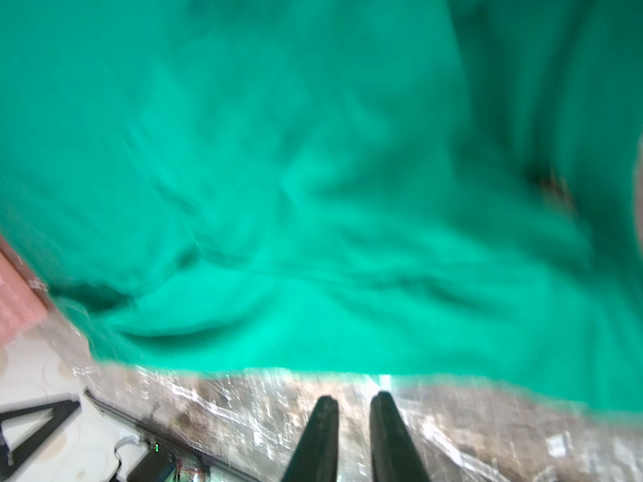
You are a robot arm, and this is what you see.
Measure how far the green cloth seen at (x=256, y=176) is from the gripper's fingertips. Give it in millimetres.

106

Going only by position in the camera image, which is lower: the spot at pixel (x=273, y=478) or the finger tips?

the spot at pixel (x=273, y=478)

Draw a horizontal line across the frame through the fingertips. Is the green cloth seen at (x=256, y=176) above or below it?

above

